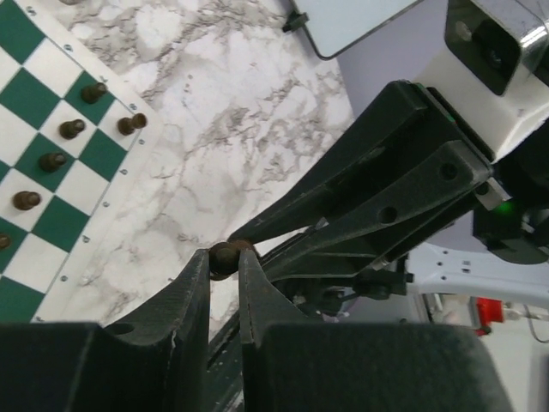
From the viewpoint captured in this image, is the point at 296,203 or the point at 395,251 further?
the point at 395,251

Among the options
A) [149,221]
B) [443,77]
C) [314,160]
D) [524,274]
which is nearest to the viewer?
[443,77]

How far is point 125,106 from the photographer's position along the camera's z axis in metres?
0.354

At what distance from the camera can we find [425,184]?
0.587ft

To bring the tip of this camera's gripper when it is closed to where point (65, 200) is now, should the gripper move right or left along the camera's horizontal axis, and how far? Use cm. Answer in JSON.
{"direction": "left", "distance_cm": 16.0}

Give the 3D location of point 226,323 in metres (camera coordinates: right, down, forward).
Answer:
(-0.059, 0.143, 0.448)

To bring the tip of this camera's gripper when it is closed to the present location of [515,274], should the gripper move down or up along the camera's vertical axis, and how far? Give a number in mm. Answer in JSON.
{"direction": "down", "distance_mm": 61}

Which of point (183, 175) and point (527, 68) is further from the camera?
point (183, 175)

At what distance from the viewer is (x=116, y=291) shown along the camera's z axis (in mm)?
337

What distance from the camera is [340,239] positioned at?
0.631 ft

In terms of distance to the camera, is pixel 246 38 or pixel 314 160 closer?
pixel 246 38

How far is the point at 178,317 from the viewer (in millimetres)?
79

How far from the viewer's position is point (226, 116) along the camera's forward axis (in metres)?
0.469

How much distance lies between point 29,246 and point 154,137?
161 millimetres

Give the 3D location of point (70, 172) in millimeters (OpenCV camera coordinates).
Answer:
(-177, -30, 309)

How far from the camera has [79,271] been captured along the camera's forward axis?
30.9 centimetres

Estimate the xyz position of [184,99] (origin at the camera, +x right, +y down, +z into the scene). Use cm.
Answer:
(-10.2, -12.0, 41.6)

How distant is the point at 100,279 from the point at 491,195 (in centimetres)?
30.6

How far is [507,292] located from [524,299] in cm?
1.8

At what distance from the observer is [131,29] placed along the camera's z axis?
366mm

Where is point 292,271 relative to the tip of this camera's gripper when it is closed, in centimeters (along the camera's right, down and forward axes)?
(3.0, 1.7, 6.6)

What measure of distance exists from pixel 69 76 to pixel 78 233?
138 mm

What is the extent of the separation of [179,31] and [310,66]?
0.908 feet

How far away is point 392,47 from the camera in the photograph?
2.263 ft

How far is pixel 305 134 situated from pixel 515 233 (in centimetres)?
38.4

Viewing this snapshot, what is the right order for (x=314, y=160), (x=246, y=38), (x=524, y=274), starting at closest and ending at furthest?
(x=524, y=274), (x=246, y=38), (x=314, y=160)

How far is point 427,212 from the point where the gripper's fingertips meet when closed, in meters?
0.107
